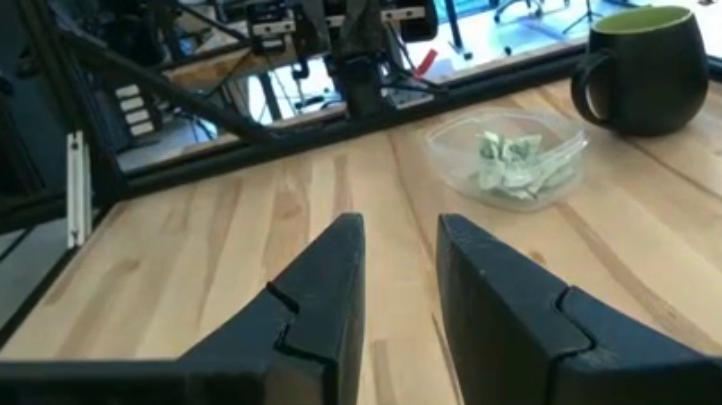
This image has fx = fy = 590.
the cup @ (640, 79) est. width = 113 mm
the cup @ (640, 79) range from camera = 504 mm
